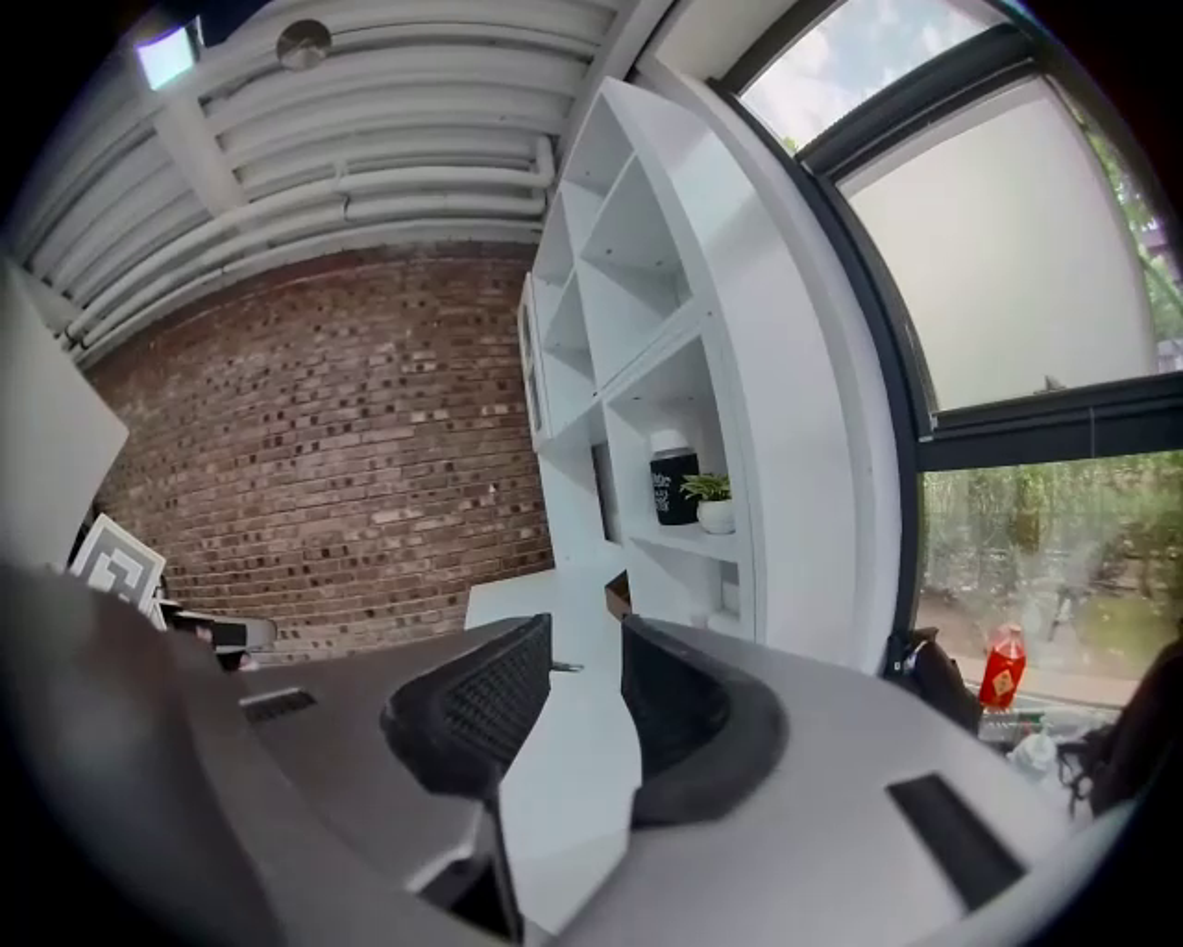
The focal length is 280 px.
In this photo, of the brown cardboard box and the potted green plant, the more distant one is the brown cardboard box.
